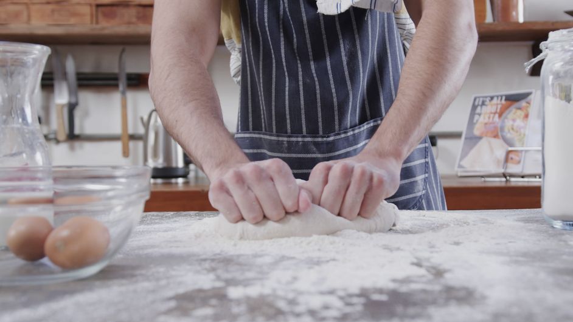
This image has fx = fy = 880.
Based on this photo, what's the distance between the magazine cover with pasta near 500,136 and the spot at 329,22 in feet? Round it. distance from the magazine cover with pasta near 500,136 to the spot at 329,22 is roughly 3 ft
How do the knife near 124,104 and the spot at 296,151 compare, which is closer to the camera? Comparing the knife near 124,104 with the spot at 296,151, the nearer to the camera is the spot at 296,151.
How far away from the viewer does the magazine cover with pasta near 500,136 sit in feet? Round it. The scene depth at the magazine cover with pasta near 500,136 is 8 ft.
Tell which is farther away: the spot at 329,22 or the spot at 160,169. Comparing the spot at 329,22 with the spot at 160,169, the object at greater depth is the spot at 160,169.
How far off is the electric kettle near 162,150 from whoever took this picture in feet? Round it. The estimated depth of the electric kettle near 162,150 from the camera is 8 ft.
